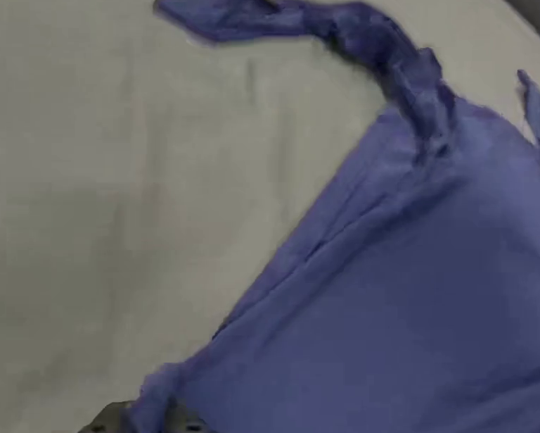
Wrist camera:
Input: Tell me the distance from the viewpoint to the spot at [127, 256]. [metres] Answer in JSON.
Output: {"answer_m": 0.186}
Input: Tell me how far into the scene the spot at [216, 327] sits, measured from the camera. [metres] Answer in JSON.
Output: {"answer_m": 0.189}
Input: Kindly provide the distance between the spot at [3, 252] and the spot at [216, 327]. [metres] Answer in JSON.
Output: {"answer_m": 0.112}
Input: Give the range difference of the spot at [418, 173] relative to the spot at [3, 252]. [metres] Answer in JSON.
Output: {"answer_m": 0.144}
